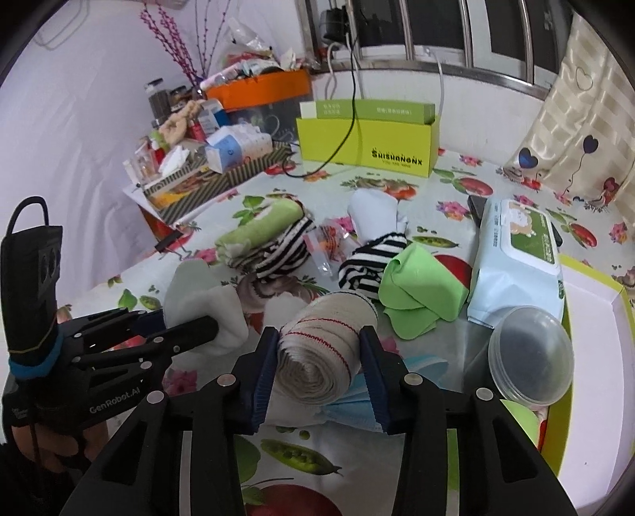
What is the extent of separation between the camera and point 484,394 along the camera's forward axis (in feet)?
0.200

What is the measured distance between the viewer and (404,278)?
20.5cm

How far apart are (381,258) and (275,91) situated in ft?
1.710

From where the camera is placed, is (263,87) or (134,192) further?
(134,192)

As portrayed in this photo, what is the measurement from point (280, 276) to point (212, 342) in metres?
0.109

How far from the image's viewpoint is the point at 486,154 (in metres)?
0.407

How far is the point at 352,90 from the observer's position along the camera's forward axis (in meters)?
0.501

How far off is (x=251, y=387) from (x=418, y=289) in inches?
6.67

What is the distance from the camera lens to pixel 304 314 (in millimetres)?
130

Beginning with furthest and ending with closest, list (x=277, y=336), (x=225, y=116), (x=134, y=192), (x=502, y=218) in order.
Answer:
(x=134, y=192)
(x=225, y=116)
(x=502, y=218)
(x=277, y=336)

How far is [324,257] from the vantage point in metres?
0.216

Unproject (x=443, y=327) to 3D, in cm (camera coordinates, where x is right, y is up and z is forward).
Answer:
(10.7, -4.9, 18.3)

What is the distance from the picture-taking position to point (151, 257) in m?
0.319

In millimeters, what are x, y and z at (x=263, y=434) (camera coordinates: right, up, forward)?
(-38, -117, 143)

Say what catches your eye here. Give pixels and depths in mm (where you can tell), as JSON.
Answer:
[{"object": "white cloth", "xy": [373, 214], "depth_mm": 234}, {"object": "yellow-rimmed box", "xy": [595, 310]}, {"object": "lidded round tub", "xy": [532, 353]}, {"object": "blue face mask", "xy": [349, 409], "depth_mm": 125}, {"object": "green cloth", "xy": [420, 293], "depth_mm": 198}, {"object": "yellow-green box", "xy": [365, 143], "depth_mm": 395}]

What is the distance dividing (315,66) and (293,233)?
0.550m

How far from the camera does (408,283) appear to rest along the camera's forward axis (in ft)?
0.665

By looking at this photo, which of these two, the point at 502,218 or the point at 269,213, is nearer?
the point at 502,218
